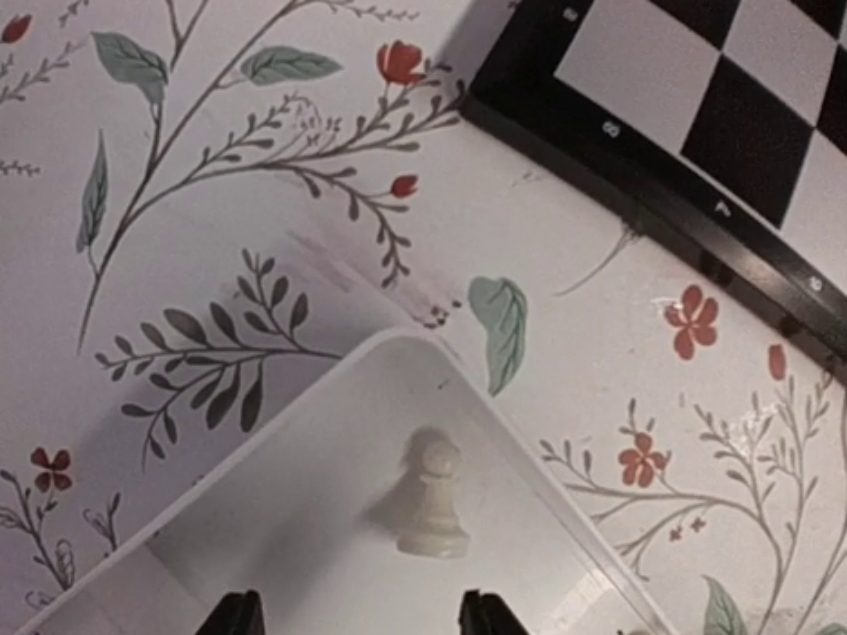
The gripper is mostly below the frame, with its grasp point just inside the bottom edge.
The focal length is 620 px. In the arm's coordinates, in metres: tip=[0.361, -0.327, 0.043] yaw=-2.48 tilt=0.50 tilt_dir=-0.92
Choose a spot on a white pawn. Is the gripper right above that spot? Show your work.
White pawn: pixel (435, 534)
Where the gripper would land: (361, 549)
Gap right in the image ≈ 0.017 m
Gap up in the image ≈ 0.003 m
Image right, in the arm's axes = (cos(yaw), sin(yaw)) = (cos(-2.48), sin(-2.48)) = (-0.789, -0.614)
Image up, in the arm's axes = (-sin(yaw), cos(yaw)) = (0.614, -0.789)
Move = gap right × image right + gap up × image up = 0.017 × (-0.789, -0.614) + 0.003 × (0.614, -0.789) = (-0.012, -0.013) m
Target = tip + move = (0.361, -0.327) + (-0.012, -0.013) = (0.349, -0.340) m
Length of the move = √((-0.012)² + (-0.013)²) = 0.018 m
Lined up (within 0.02 m)? 0.018 < 0.02, so yes
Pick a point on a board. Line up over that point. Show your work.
Board: pixel (721, 55)
Where the gripper would land: (361, 549)
Gap right in the image ≈ 0.086 m
Gap up in the image ≈ 0.113 m
Image right, in the arm's axes = (cos(yaw), sin(yaw)) = (cos(-2.48), sin(-2.48)) = (-0.789, -0.614)
Image up, in the arm's axes = (-sin(yaw), cos(yaw)) = (0.614, -0.789)
Move = gap right × image right + gap up × image up = 0.086 × (-0.789, -0.614) + 0.113 × (0.614, -0.789) = (0.002, -0.142) m
Target = tip + move = (0.361, -0.327) + (0.002, -0.142) = (0.363, -0.469) m
Length of the move = √(0.002² + (-0.142)²) = 0.142 m
Lined up already (within 0.02 m)? 0.142 ≥ 0.02, so no
